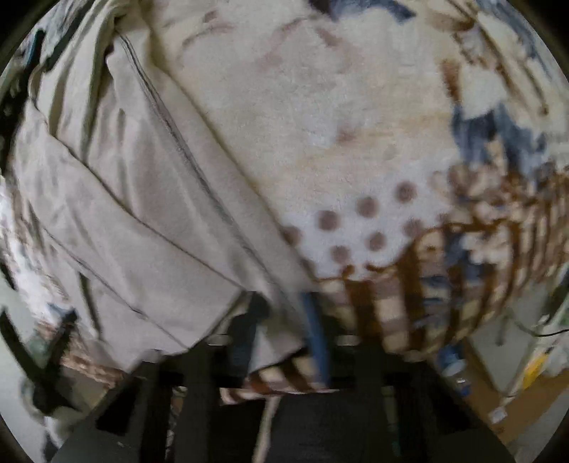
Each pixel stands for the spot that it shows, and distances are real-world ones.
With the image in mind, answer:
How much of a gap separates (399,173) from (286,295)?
8.3 cm

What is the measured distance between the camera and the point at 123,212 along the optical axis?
0.401ft

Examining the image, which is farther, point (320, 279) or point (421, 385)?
point (320, 279)

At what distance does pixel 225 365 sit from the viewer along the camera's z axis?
69mm

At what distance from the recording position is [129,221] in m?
0.125

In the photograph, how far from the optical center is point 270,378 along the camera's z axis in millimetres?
121

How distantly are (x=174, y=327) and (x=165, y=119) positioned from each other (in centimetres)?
14.1

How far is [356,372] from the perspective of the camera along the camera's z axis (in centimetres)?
6.1

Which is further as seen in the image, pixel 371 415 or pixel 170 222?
pixel 170 222

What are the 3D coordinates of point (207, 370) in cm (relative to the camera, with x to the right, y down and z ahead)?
(-2.5, 4.3, 6.0)

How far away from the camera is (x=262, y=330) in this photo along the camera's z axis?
11.7 centimetres

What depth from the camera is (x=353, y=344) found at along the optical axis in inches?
2.96

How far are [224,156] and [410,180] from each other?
0.302 feet

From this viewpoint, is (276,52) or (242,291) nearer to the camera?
(276,52)

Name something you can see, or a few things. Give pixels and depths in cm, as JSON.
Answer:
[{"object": "garment", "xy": [142, 228], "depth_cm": 12.6}]

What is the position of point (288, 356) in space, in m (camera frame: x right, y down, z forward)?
(0.003, 0.069, 0.118)

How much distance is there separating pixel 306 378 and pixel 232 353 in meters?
0.068

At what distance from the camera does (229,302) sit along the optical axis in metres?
0.125
